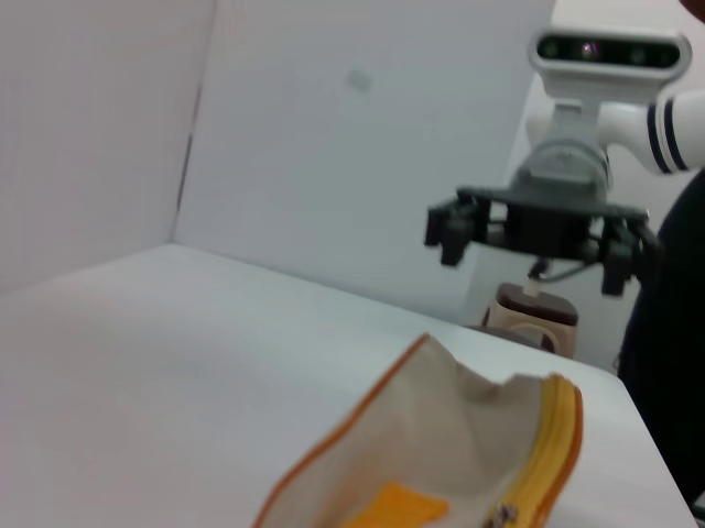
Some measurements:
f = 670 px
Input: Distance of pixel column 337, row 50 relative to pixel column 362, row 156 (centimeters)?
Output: 13.3 cm
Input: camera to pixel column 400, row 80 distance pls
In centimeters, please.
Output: 82.0 cm
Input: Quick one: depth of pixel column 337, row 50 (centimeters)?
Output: 82.9 cm
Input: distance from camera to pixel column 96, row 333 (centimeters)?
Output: 57.5 cm
